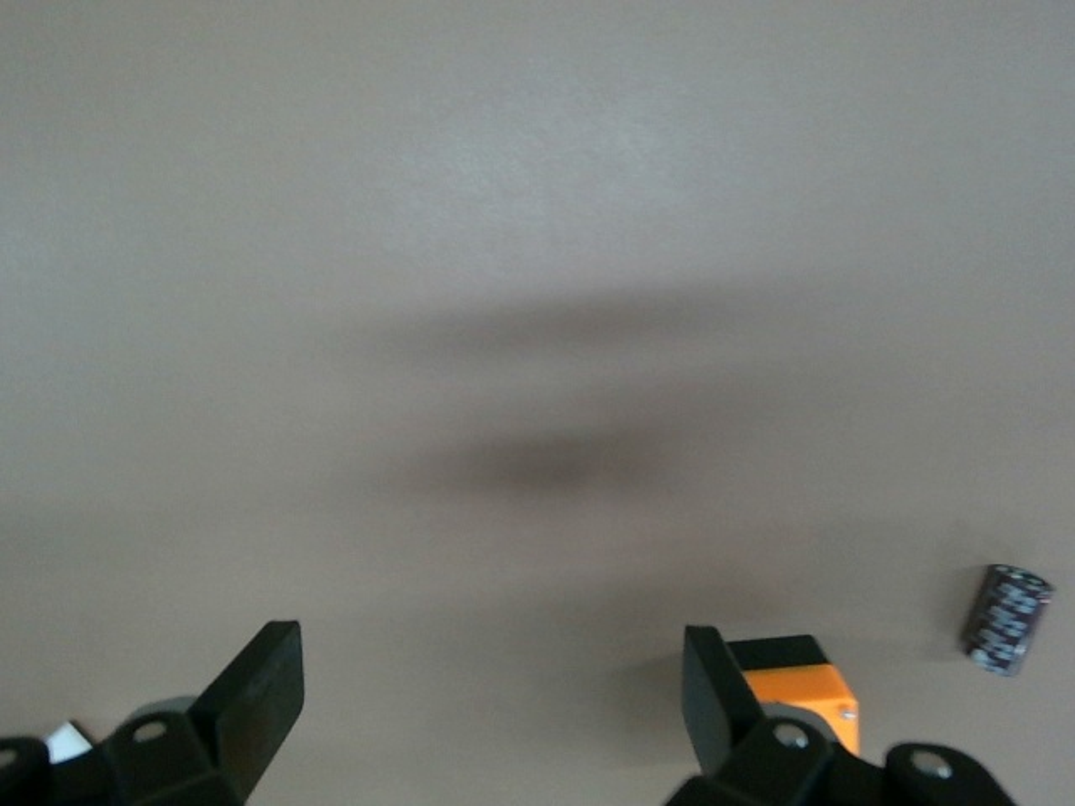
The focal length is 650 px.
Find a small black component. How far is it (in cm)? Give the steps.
Position in the image: (1005, 618)
Endpoints: (981, 666), (1025, 569)
Size in pixels = √((1025 - 981)² + (666 - 569)²) = 107 px
Physical size ≈ 6.6 cm
Distance from the camera = focal length · physical size / size in pixels = 650 · 6.6 / 107 = 40.1 cm
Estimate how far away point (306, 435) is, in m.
0.407
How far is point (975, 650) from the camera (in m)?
0.405
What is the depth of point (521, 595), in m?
0.429
